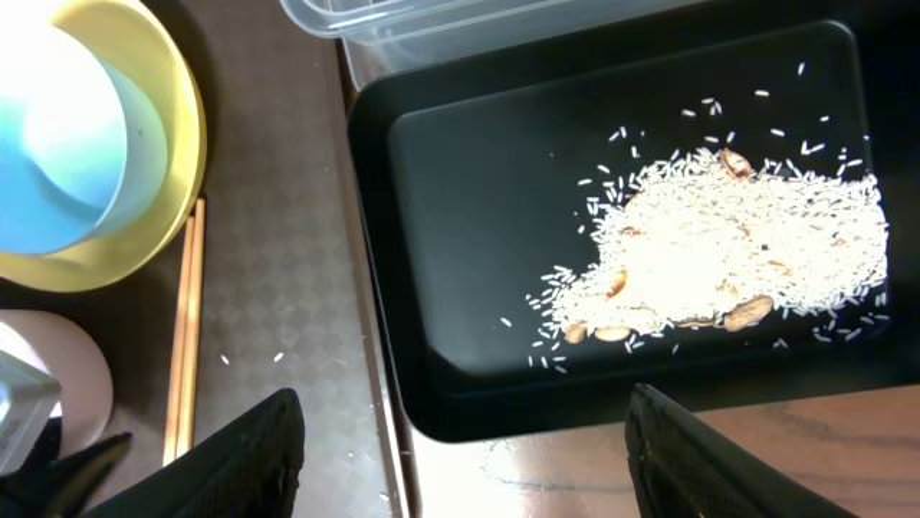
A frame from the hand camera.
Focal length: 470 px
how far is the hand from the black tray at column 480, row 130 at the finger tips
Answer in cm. 19.6 cm
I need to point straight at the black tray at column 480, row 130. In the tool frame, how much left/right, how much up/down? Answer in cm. 1.3 cm to the right; 2.7 cm up
